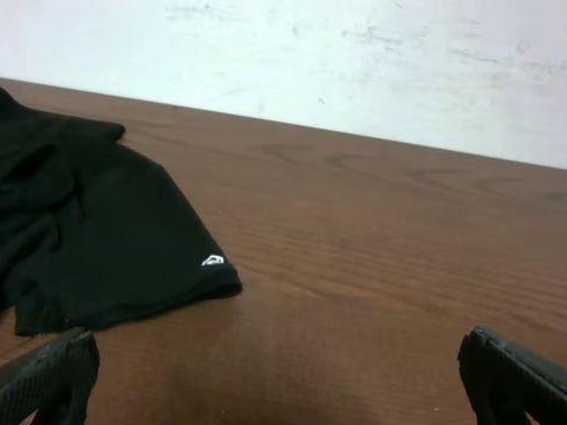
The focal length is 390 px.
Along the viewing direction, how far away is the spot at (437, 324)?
Approximately 30.8 centimetres.

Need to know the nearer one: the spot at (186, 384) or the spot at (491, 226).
Closer: the spot at (186, 384)

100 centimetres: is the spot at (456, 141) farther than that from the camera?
No

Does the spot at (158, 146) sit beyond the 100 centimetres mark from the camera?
No

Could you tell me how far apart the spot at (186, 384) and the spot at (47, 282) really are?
Roughly 12.2 centimetres.

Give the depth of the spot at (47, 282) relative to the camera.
Estimated at 26.4 centimetres.

